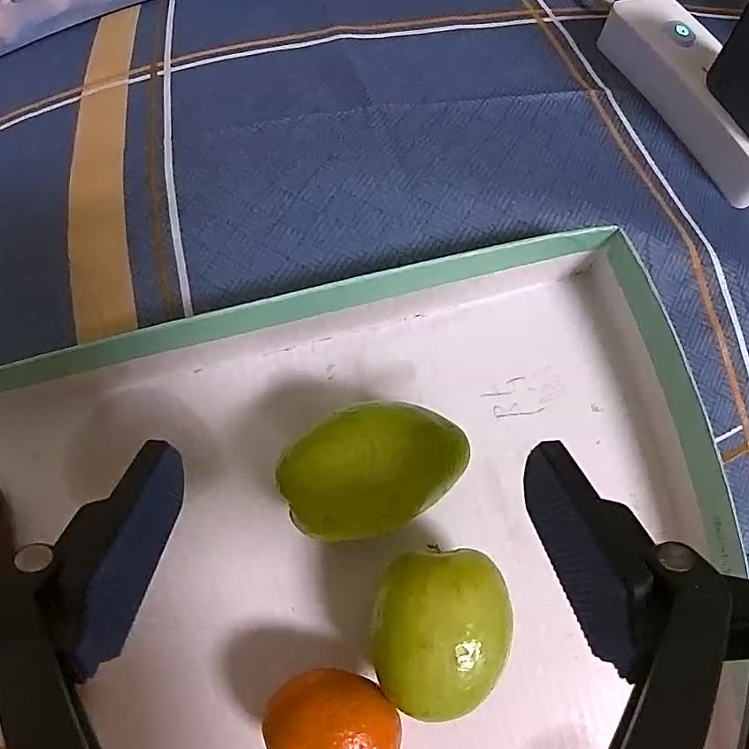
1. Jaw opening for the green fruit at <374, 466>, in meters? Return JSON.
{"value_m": 0.049}
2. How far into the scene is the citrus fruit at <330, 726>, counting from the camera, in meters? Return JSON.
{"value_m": 0.109}
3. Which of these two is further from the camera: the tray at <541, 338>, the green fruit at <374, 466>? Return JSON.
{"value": "tray"}
